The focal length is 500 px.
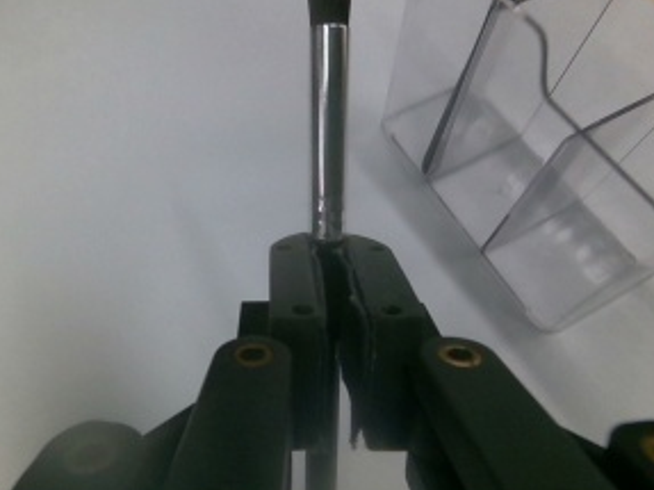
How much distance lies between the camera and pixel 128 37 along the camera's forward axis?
272 mm

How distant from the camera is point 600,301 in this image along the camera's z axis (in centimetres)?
18.2

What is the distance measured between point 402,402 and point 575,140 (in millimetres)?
108

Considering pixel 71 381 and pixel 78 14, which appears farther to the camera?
pixel 78 14

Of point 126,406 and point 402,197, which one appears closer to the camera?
point 126,406

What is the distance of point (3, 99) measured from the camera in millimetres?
249

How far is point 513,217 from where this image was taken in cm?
18.9

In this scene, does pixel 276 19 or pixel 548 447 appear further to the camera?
pixel 276 19

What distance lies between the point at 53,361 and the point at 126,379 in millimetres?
32

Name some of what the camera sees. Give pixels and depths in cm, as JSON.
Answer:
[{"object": "brush", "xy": [327, 119], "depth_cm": 8.0}]

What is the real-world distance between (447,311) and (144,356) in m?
0.125

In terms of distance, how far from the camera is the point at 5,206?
8.71 inches

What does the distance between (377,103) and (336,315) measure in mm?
192

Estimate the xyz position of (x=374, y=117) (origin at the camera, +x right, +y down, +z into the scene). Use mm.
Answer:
(24, -65, 254)

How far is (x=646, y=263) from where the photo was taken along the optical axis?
14.8 cm

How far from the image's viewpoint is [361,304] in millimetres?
77

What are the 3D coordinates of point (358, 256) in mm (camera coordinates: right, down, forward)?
(5, 2, 87)

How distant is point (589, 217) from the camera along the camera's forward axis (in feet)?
0.514
